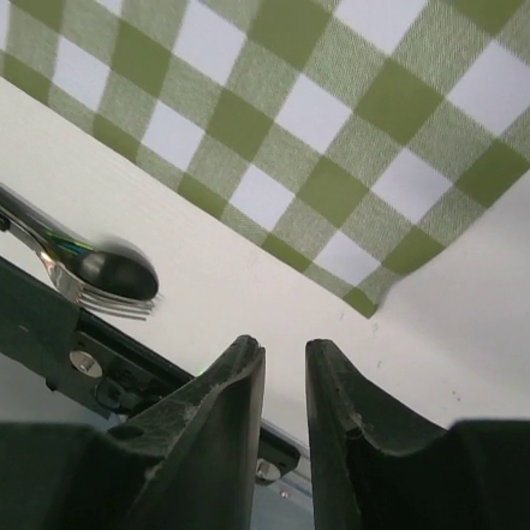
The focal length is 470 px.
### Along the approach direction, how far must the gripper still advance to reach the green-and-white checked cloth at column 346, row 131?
88 millimeters

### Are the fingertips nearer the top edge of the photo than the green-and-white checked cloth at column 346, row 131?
no

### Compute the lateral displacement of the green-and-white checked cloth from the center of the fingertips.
24 millimeters to the right

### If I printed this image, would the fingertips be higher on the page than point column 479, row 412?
yes

